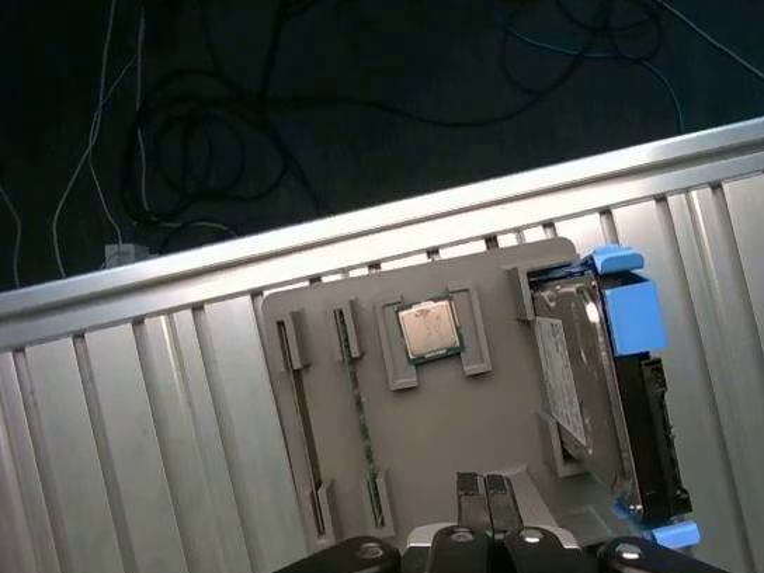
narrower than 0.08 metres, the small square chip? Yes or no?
Yes
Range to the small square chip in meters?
0.349
